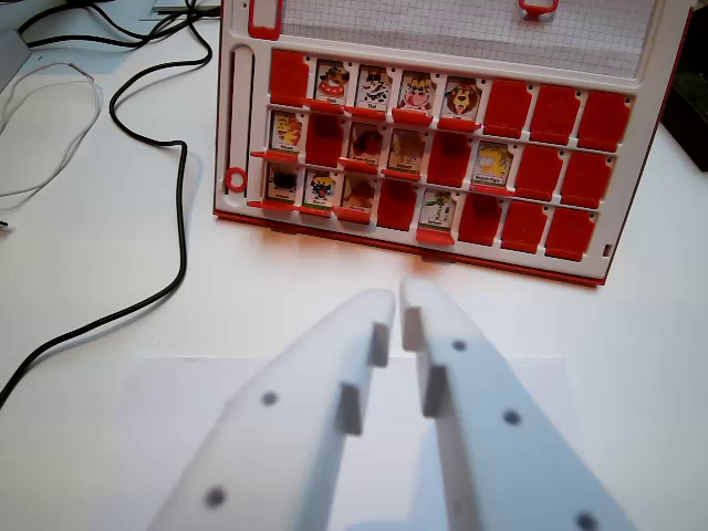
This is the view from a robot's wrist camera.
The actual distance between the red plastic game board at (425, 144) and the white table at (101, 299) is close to 10 inches.
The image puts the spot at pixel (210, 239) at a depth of 12 inches.
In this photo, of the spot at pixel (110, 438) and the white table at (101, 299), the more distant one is the white table at (101, 299).
